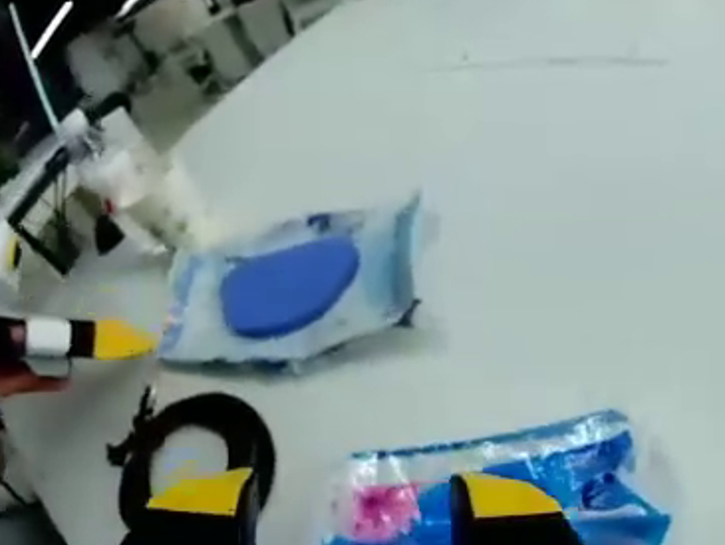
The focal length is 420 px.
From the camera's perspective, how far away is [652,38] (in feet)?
1.088

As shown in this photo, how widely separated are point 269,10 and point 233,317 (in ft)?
10.394

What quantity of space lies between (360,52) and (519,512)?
65.7 centimetres

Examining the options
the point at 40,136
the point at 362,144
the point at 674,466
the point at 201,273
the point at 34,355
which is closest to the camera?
the point at 674,466

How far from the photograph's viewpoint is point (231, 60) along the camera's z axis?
3362 mm

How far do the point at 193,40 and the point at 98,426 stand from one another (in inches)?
163.74

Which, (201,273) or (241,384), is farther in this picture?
(201,273)

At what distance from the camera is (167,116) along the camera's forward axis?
3.781 metres

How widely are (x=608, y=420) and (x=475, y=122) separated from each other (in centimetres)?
26.9

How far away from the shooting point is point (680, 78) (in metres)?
0.273

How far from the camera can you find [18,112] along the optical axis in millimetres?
486

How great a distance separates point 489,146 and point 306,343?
20.2 cm

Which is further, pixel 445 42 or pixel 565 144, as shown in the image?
pixel 445 42

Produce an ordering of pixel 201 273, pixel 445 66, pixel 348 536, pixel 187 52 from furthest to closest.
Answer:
1. pixel 187 52
2. pixel 445 66
3. pixel 201 273
4. pixel 348 536

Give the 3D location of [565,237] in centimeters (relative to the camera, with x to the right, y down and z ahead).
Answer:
(11.7, -2.0, 22.4)

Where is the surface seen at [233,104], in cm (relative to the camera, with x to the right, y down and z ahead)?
(-22.9, -30.3, 69.0)

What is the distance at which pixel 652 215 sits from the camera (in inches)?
8.08

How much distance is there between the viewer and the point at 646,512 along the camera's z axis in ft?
0.317

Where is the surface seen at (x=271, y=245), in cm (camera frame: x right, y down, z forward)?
(-7.1, -2.1, 32.4)

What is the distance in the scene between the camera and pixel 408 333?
0.226 m

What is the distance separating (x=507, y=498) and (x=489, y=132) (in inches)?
11.72

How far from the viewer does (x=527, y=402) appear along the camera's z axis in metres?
0.174

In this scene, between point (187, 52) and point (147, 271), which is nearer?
point (147, 271)
